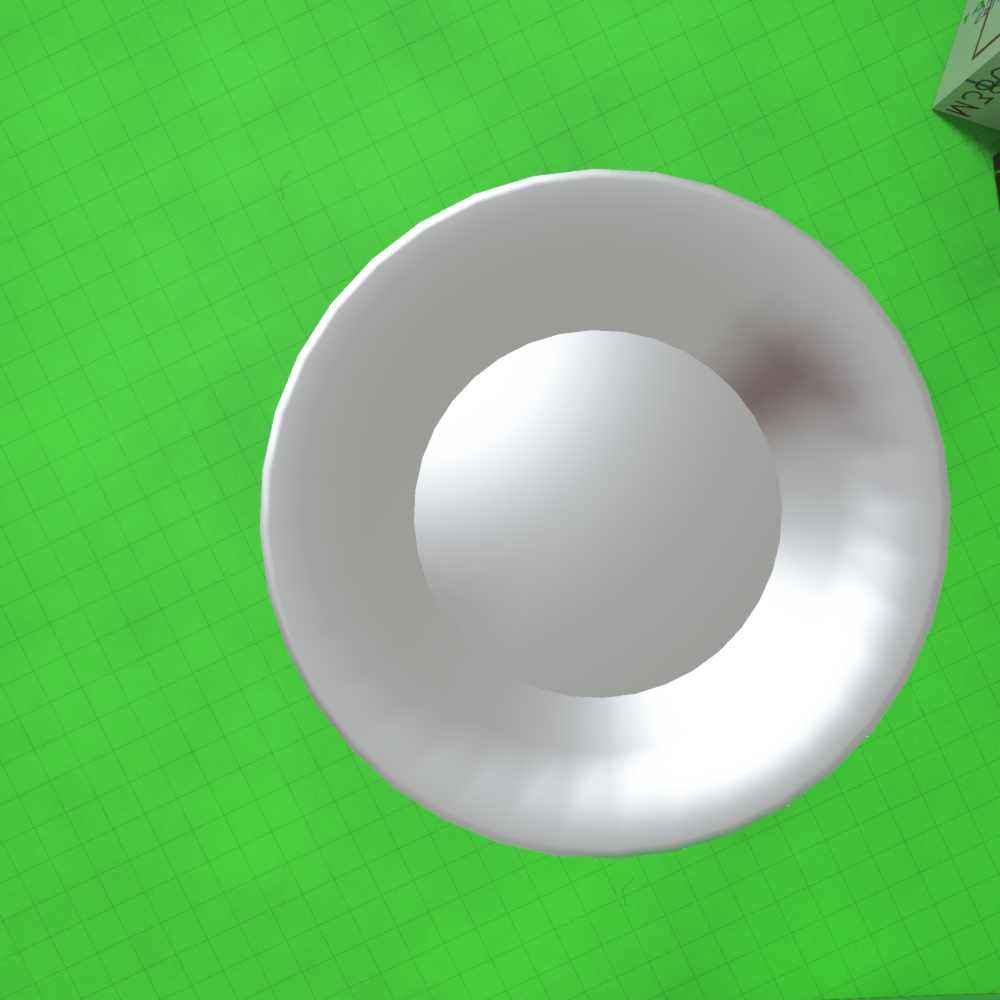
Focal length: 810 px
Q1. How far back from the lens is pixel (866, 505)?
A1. Depth: 25.8 cm.

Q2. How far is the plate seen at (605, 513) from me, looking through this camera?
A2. Close to 26.8 cm.

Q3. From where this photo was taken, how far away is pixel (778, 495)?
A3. 26.8 cm or so.

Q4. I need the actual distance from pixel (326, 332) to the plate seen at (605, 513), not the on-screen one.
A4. It's about 10.6 cm.

